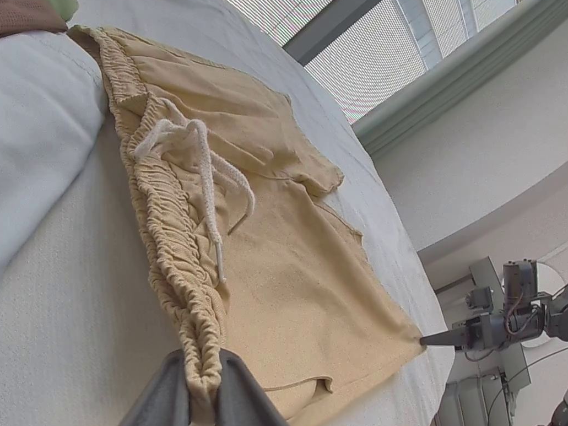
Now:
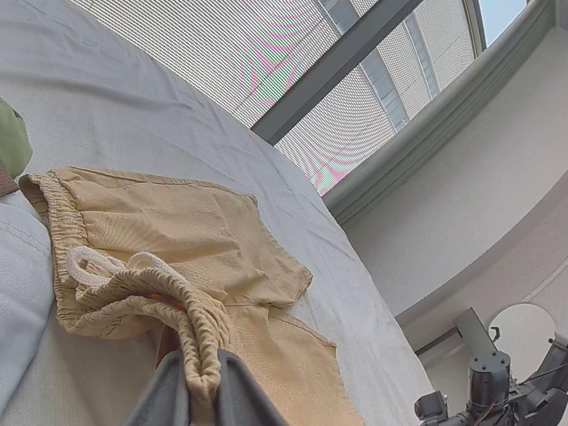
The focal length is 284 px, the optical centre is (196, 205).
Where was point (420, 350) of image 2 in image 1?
[433, 292]
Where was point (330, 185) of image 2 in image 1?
[356, 118]
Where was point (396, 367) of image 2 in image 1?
[416, 288]
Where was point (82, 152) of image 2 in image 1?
[122, 23]
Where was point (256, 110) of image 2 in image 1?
[283, 34]
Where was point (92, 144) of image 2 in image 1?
[131, 19]
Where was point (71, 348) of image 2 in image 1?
[117, 172]
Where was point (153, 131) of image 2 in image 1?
[187, 22]
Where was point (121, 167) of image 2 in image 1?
[159, 41]
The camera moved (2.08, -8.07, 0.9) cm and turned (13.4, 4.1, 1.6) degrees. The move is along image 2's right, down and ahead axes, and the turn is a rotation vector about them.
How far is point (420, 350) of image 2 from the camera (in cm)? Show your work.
In image 1: (433, 292)
Lens distortion: too large to triangulate
Depth ~ 173.6 cm
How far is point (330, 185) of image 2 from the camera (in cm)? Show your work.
In image 1: (356, 118)
Lens distortion: too large to triangulate
Depth ~ 182.5 cm
